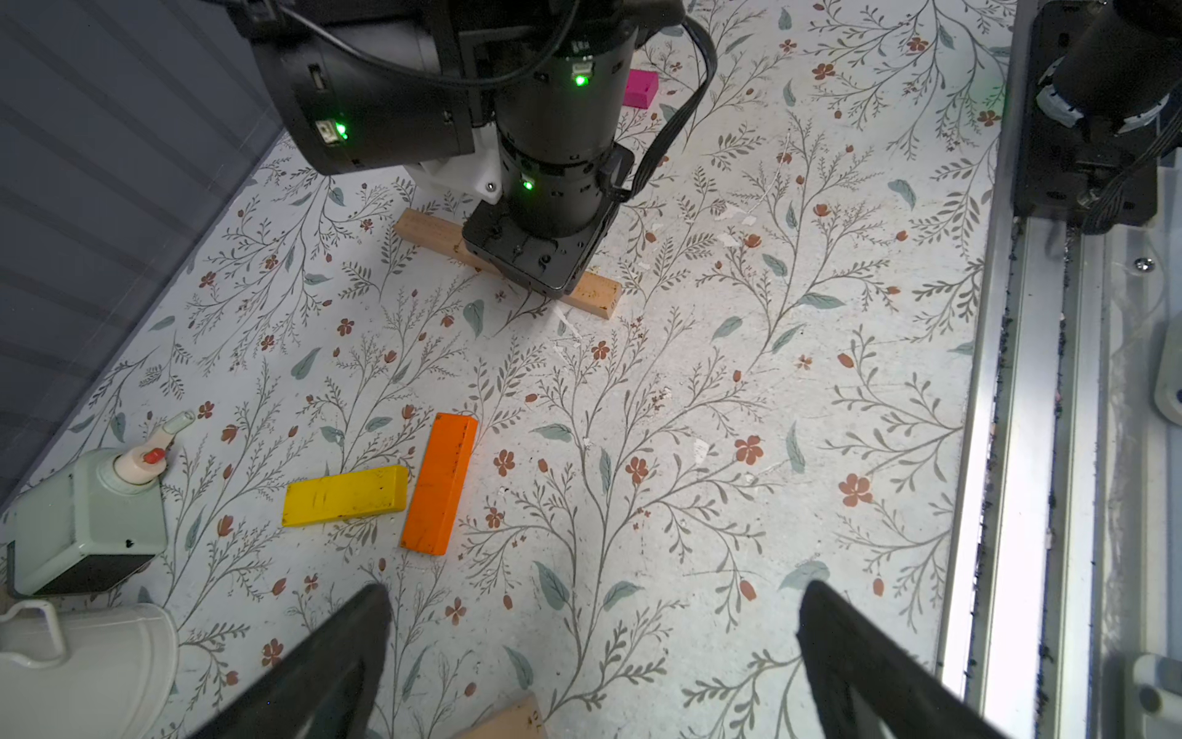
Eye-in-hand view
How wide is the orange block at pixel 441,482, for grasping purposes, in cm?

I'd estimate 3.2 centimetres.

distance camera the orange block at pixel 441,482
(Unit: cm)

The camera is 28.7 centimetres from the orange block at pixel 441,482.

What distance is there between the metal rail at pixel 1022,447 and the orange block at pixel 441,482, in cm?

Just about 35.9 centimetres.

Which is farther from the spot the photo was taken from, the yellow block at pixel 346,497 or the metal rail at pixel 1022,447?

I think the yellow block.

